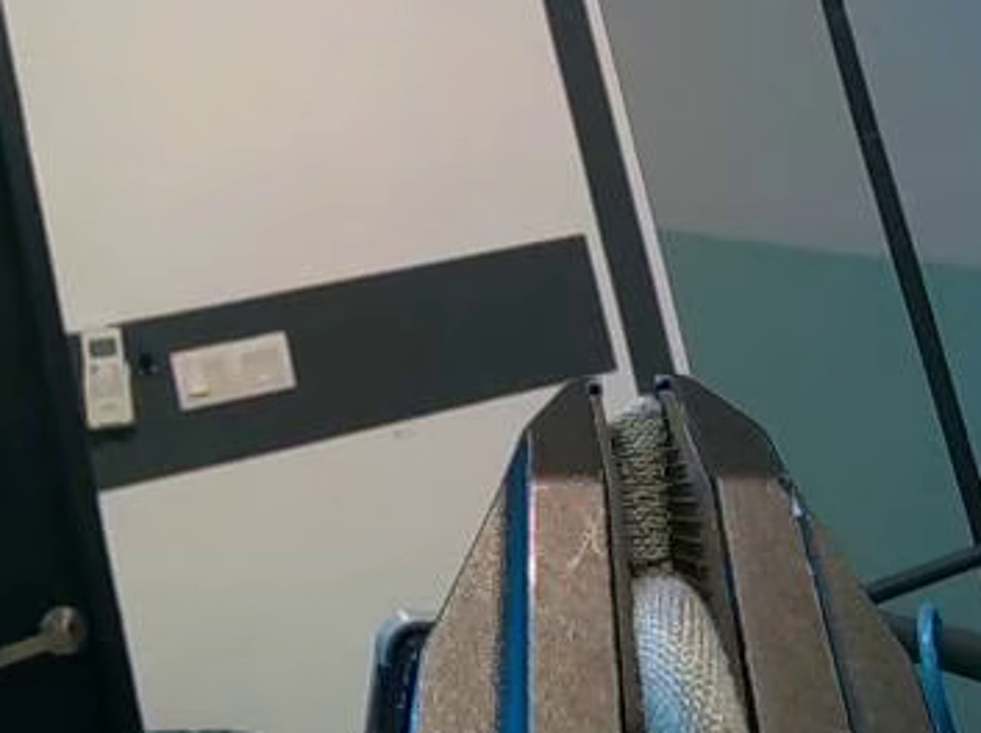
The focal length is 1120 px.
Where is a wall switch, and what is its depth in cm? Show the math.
Location: (232, 370)
Edge pixels: (176, 382), (290, 359)
Apparent size = √((290 - 176)² + (382 - 359)²) = 116 px
Real size ≈ 14.9 cm
Depth = focal length × real size / apparent size = 1120 × 14.9 / 116 = 143.9 cm
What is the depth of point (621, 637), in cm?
7.4
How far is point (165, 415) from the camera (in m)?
1.44
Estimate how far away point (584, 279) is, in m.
1.61
